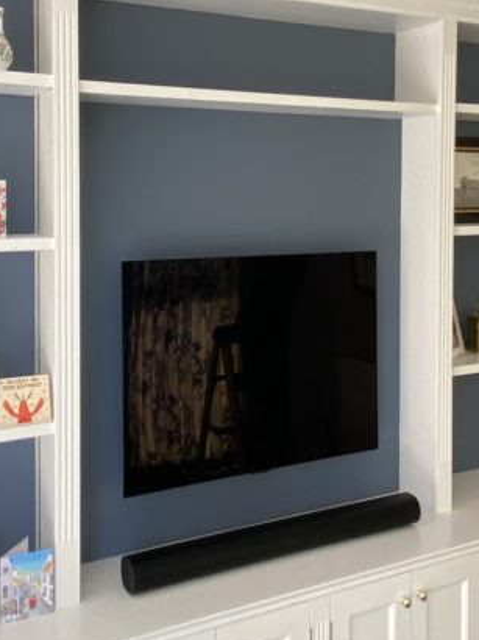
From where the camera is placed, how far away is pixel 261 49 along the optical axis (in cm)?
313

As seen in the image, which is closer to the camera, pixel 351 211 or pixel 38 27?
pixel 38 27

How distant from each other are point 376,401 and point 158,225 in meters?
0.96

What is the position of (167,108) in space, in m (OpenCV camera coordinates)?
(-0.20, -0.58, 2.94)

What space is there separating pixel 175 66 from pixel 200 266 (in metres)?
0.56

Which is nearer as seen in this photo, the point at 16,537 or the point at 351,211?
the point at 16,537

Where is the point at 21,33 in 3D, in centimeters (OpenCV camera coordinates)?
(-55, -71, 265)

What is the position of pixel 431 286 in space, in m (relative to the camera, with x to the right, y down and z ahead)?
(0.60, -0.10, 3.33)

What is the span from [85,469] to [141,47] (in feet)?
3.77

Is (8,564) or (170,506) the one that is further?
(170,506)

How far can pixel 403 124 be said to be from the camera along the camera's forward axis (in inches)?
135

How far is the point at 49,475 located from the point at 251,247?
3.23 ft

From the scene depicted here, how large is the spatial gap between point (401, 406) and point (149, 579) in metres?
1.24

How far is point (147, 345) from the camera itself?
2766 mm

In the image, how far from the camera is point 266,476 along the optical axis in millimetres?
3164

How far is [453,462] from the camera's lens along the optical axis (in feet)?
12.3

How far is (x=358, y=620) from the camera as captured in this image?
278 cm

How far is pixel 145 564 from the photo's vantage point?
2.59 m

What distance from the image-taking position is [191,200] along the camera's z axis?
299 centimetres

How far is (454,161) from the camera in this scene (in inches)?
139

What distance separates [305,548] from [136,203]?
1.08m
